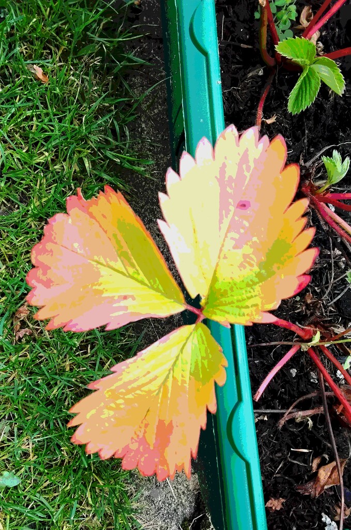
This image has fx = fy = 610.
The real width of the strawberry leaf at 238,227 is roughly 57 mm.
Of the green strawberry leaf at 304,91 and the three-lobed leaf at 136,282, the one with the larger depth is the green strawberry leaf.
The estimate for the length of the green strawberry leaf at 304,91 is 23 mm.
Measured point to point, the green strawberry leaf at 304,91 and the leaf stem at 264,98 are 38 mm apart.
